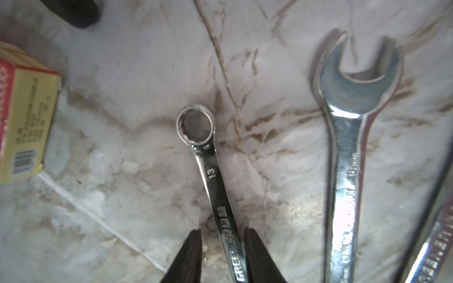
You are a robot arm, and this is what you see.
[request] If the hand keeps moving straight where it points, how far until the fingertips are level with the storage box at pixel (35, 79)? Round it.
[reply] Looks like 1 in.
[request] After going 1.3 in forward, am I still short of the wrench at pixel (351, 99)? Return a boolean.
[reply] False
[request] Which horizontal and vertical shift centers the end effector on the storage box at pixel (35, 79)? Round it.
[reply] Move 4 in left and 3 in up to align with the storage box at pixel (35, 79).
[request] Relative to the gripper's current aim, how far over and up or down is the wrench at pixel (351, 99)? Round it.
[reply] Go 2 in right and 3 in up.
